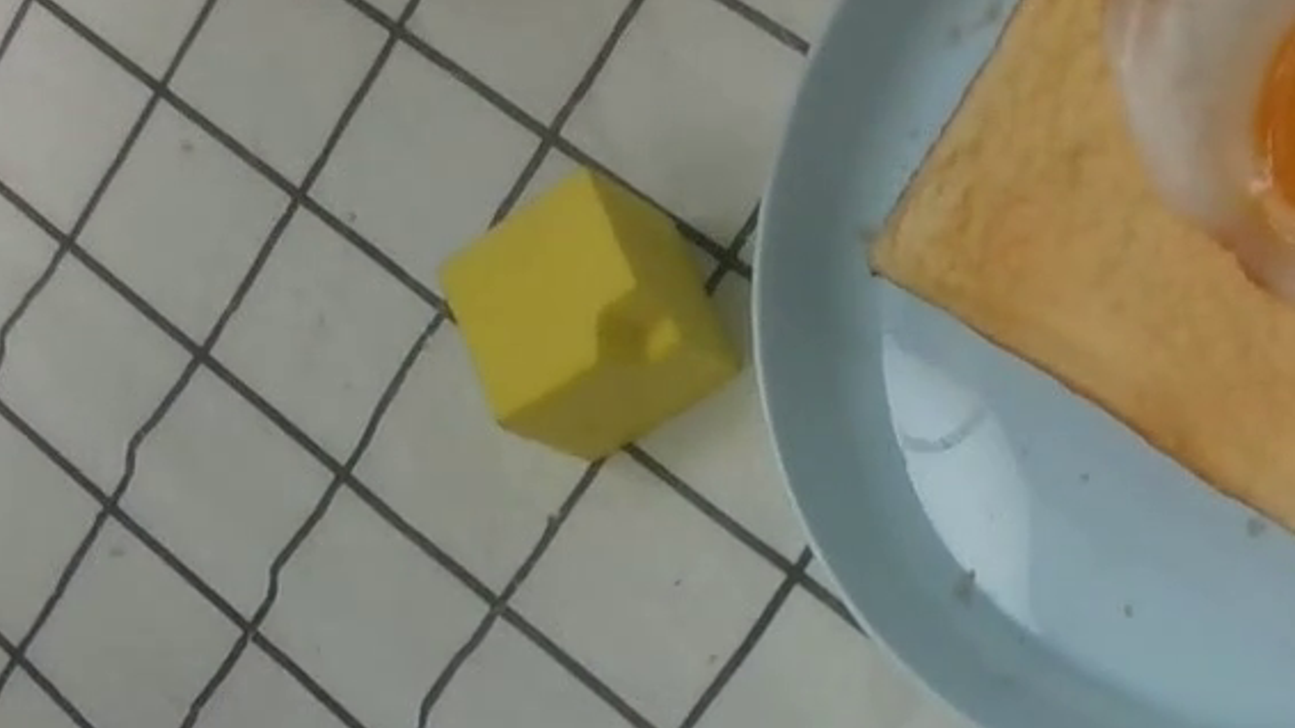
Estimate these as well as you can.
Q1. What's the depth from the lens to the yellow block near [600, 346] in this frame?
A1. Approx. 14.4 inches.

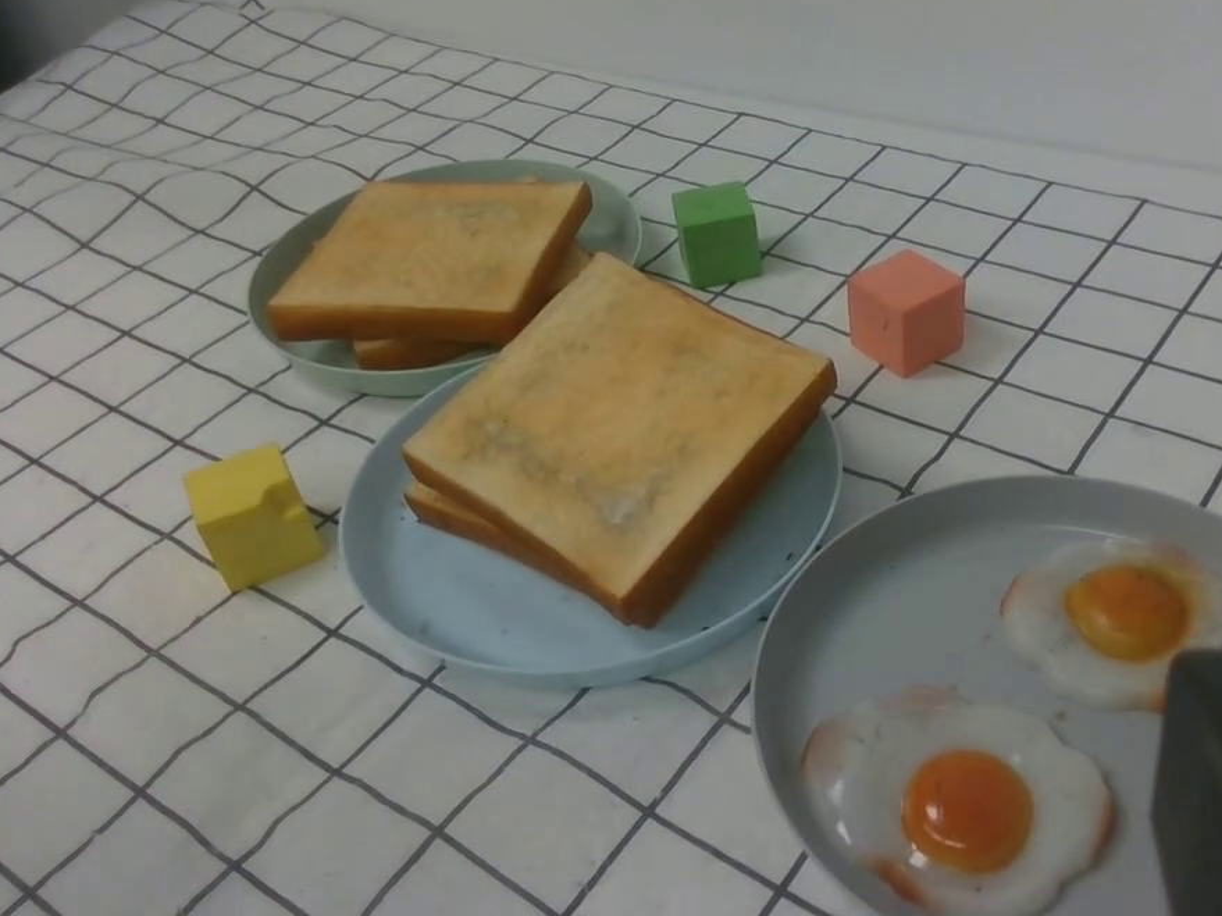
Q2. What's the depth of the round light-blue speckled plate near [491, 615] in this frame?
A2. Approx. 17.7 inches.

